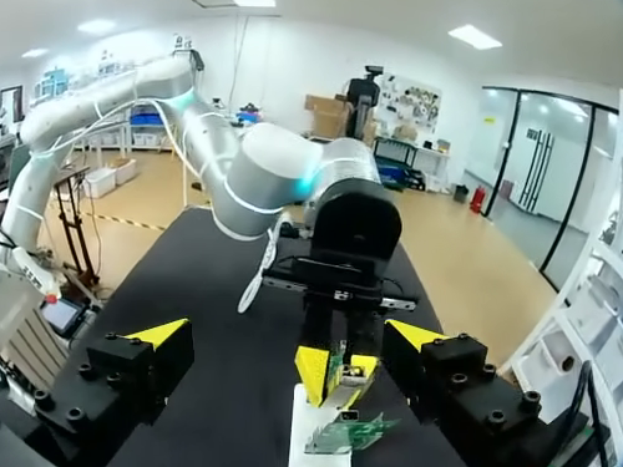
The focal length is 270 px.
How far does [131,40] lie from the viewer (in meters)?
2.978

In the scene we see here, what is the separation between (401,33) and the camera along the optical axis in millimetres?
3120

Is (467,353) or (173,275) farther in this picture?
(173,275)

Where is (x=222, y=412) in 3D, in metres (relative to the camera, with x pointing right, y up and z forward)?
(-0.116, -0.245, 0.281)

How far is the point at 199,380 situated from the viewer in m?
0.316

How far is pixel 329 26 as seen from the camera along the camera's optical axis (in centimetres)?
319.9

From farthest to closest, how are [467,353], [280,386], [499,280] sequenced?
[499,280]
[280,386]
[467,353]

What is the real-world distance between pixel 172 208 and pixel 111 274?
1031 mm

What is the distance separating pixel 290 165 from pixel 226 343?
297 millimetres

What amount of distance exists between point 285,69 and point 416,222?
300.8 cm

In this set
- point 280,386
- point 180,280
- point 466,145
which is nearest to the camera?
point 280,386

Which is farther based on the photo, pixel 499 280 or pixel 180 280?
pixel 499 280

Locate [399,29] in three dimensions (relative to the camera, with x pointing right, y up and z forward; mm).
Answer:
(1427, 3159, 3008)

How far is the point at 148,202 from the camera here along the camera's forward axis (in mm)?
2283

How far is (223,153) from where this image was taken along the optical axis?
38.9cm

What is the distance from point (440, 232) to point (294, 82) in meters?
3.058

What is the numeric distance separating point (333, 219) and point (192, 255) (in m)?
0.471

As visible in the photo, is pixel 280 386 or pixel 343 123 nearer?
pixel 280 386

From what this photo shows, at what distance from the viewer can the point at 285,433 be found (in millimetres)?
274

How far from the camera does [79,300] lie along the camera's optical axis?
75.2 centimetres

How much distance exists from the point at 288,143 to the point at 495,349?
185.7 cm

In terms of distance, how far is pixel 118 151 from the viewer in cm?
359.0

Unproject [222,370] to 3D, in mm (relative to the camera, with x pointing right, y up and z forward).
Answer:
(-131, -208, 342)
